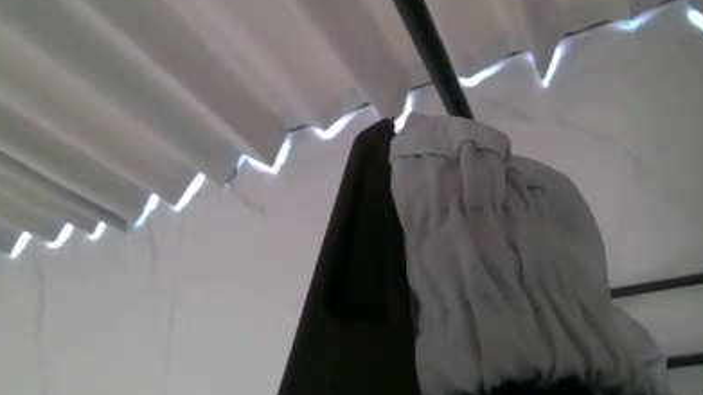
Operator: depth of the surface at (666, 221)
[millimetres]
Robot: 1174 millimetres
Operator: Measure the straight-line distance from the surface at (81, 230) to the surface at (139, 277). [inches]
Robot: 13 inches
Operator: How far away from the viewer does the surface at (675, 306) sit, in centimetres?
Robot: 110 centimetres
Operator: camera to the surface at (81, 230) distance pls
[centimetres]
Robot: 185 centimetres
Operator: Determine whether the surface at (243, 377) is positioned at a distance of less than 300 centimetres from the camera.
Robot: Yes
